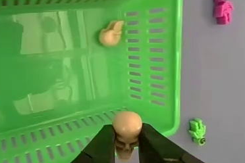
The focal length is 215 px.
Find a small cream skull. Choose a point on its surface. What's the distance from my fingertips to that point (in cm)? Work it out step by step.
Where the fingertips would meet: pixel (126, 139), depth ~ 10.9 cm
Small cream skull: pixel (126, 131), depth ~ 9.7 cm
Forward = object depth - fingertip depth = 9.7 - 10.9 = -1.2 cm
Right of the fingertips ~ -0.1 cm
Down from the fingertips ~ -0.6 cm
Distance = sqrt(forward**2 + right**2 + down**2) = sqrt((-1.2)**2 + (-0.1)**2 + (-0.6)**2) = 1.3 cm
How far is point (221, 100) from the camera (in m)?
0.270
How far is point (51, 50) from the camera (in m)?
0.164
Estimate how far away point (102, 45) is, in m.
0.181
